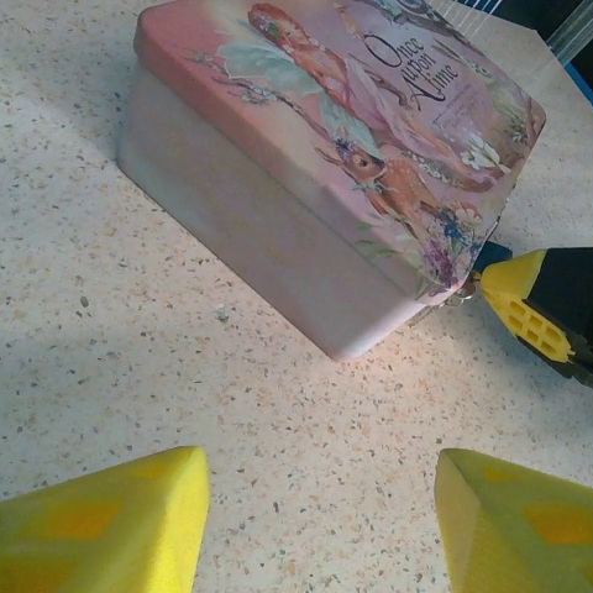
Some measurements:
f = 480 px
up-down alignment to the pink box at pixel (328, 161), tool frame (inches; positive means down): -1.2
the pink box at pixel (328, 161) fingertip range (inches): 5.7
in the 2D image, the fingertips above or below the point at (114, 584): above
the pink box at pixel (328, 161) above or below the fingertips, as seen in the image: above
